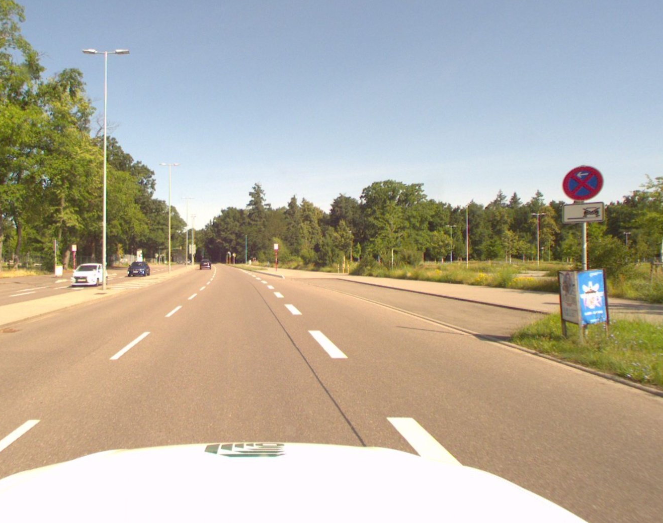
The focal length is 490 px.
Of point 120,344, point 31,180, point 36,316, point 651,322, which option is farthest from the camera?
point 31,180

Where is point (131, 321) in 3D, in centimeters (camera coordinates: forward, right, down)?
(1152, -505, 149)

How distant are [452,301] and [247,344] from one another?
33.1 ft

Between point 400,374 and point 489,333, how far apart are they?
14.0 feet

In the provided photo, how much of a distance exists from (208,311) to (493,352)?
809 centimetres

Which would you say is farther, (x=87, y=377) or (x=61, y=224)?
(x=61, y=224)

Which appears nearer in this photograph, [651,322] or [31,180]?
[651,322]

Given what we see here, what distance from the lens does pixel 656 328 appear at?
9429mm

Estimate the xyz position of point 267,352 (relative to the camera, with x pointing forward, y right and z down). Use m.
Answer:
(7.75, -1.06, 1.44)

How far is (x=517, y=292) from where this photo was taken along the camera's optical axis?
20479mm

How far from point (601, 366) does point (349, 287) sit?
687 inches

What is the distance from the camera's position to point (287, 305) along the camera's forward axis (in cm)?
1564

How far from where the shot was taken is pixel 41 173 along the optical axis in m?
36.7

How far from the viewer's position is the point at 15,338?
8760 millimetres

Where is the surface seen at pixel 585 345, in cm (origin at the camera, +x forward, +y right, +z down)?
(845, 378, 127)

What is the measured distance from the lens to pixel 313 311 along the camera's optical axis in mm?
13991

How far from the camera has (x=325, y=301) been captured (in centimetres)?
1715

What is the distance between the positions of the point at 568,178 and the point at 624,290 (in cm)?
1099

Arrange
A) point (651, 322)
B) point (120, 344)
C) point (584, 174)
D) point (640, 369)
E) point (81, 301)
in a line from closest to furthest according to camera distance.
point (640, 369) < point (120, 344) < point (584, 174) < point (651, 322) < point (81, 301)

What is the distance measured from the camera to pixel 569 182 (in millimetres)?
9372

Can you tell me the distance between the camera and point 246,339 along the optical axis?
352 inches

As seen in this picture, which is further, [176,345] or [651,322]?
[651,322]

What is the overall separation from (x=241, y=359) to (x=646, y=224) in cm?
1715
